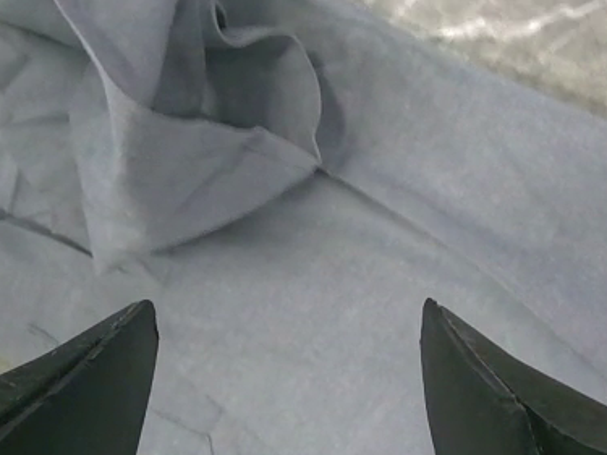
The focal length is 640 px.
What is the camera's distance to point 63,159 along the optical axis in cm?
35.8

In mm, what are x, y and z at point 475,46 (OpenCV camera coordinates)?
(74, -79, 276)

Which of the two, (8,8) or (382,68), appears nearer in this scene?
(382,68)

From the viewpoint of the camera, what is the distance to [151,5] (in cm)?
24.1

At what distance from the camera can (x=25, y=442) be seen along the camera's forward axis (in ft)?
0.27

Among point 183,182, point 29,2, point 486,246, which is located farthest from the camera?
point 29,2

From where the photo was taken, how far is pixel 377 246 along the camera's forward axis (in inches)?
11.40

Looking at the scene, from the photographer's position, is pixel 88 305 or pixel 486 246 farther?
pixel 88 305

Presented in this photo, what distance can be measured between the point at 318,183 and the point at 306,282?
1.91 inches

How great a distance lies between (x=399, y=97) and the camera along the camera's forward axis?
0.28 metres

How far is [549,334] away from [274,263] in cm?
12.9

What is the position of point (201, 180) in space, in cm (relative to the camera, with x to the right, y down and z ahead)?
(-4.1, -1.9, 25.8)

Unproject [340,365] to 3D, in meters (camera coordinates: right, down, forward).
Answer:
(0.018, 0.066, 0.303)

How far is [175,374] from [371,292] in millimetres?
119

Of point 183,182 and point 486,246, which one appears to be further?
point 486,246

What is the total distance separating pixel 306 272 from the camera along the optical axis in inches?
11.99

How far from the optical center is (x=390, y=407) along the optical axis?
0.966ft

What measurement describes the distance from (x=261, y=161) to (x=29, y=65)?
0.18 m

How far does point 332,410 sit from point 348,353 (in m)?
0.03

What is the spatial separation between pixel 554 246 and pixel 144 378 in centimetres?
18.9

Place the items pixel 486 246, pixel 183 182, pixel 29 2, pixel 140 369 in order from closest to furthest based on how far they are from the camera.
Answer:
pixel 140 369
pixel 183 182
pixel 486 246
pixel 29 2

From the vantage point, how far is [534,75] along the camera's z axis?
10.53 inches

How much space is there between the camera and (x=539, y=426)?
0.251 ft
